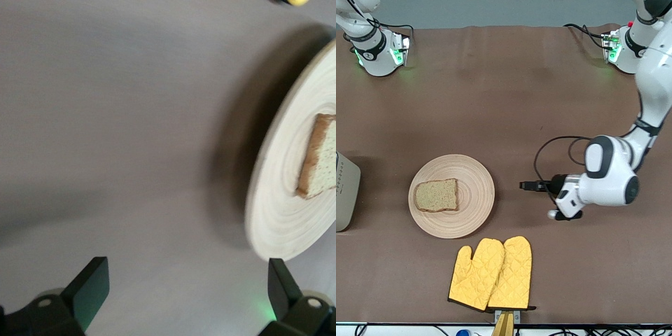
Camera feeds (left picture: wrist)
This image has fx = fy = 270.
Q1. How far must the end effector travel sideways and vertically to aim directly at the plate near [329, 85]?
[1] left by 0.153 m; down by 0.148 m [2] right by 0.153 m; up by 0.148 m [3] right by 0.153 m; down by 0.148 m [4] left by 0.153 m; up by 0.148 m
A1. 2

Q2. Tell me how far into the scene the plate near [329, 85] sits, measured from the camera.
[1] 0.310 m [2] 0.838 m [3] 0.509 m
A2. 1

